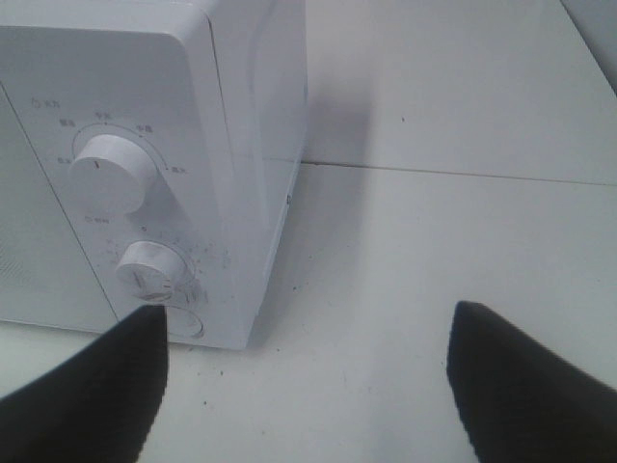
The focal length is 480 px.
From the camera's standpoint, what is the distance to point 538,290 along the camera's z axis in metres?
0.41

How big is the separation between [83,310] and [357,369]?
0.20 m

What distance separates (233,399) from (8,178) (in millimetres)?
204

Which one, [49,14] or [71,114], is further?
[71,114]

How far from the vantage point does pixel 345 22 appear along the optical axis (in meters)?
0.85

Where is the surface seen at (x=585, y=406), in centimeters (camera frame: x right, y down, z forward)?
(4.2, 2.9, 7.4)

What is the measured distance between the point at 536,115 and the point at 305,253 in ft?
1.22

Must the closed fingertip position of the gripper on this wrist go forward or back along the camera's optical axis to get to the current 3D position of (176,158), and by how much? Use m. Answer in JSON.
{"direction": "forward", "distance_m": 0.116}

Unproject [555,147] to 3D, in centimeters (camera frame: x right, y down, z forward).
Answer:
(28.7, -7.6, 56.4)

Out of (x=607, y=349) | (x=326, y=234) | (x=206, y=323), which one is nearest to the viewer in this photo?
(x=206, y=323)

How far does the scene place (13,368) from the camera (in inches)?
14.41

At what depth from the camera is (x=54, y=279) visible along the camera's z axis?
328 millimetres

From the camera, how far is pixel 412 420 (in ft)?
1.09

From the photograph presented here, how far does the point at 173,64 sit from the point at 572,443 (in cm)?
19.0

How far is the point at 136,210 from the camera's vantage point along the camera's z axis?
0.27 meters

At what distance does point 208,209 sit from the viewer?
0.845ft

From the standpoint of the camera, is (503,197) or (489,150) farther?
(489,150)

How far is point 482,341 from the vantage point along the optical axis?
0.335ft

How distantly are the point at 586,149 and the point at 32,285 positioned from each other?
0.57m

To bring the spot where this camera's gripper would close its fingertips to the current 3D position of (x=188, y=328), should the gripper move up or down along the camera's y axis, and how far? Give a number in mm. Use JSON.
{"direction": "down", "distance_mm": 51}

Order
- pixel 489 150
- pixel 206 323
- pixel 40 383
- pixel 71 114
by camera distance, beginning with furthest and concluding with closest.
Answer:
pixel 489 150 > pixel 206 323 > pixel 71 114 > pixel 40 383

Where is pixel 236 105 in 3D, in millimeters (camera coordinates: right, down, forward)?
(-40, -60, 271)

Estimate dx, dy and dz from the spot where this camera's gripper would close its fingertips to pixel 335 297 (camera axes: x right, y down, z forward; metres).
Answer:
(0.023, 0.041, 0.290)

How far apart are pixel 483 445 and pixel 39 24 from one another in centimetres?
22.0

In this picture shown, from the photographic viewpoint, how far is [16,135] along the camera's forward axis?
0.797ft

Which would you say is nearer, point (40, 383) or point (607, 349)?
point (40, 383)

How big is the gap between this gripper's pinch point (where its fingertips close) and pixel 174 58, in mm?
138
